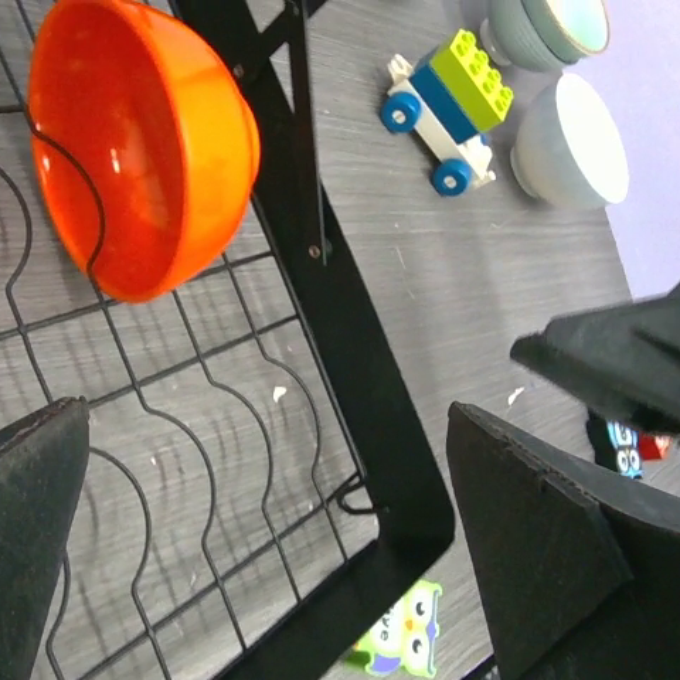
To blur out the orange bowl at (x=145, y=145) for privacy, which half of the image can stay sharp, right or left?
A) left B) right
B
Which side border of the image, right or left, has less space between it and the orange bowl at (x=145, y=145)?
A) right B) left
B
